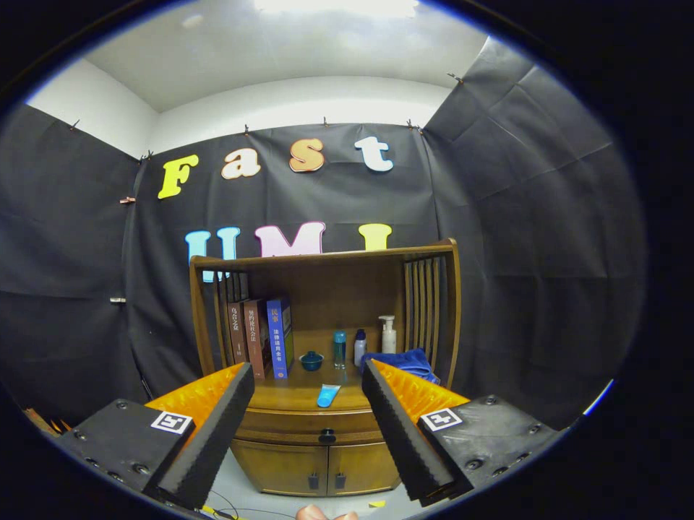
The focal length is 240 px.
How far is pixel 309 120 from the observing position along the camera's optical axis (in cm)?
146.5

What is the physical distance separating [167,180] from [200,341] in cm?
138.5

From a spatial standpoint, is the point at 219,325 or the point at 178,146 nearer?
the point at 219,325

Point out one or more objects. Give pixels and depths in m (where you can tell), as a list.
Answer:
- small dark blue bowl (311, 360): 0.624 m
- folded blue cloth (410, 361): 0.527 m
- small bottle (360, 347): 0.666 m
- light blue tube (328, 395): 0.466 m
- desk (290, 396): 0.471 m
- wooden cabinet (323, 462)

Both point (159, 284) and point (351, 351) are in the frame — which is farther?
point (159, 284)

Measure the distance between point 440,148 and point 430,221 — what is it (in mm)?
591

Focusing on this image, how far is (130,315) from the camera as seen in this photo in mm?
860

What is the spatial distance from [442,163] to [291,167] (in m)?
0.92

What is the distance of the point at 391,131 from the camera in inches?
56.23

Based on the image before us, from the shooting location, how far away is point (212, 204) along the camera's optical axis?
1.14 m

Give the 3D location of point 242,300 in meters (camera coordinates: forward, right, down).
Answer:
(0.605, -0.288, 0.128)

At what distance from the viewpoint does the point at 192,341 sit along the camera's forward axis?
95.4 centimetres

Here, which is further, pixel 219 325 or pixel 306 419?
pixel 219 325

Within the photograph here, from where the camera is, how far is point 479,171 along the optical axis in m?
0.97

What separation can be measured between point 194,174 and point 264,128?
0.66 m

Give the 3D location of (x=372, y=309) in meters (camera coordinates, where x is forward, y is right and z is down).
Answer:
(0.772, 0.089, 0.187)

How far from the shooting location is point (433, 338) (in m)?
0.56

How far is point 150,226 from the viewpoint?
101.5 centimetres
